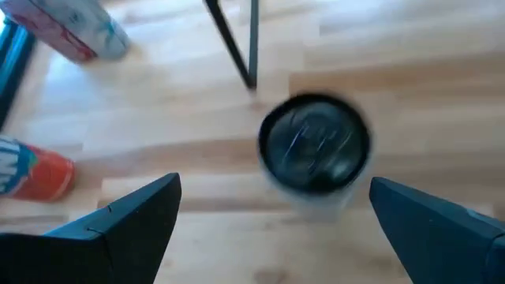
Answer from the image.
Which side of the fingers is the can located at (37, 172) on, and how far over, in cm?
left 27 centimeters
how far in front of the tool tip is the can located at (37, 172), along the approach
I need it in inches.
approx. 7 inches
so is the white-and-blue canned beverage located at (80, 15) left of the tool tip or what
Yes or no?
yes
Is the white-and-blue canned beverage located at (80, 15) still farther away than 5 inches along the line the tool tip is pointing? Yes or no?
yes
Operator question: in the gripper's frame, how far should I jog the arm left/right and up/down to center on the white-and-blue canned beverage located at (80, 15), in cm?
left 25 centimeters, up 9 centimeters
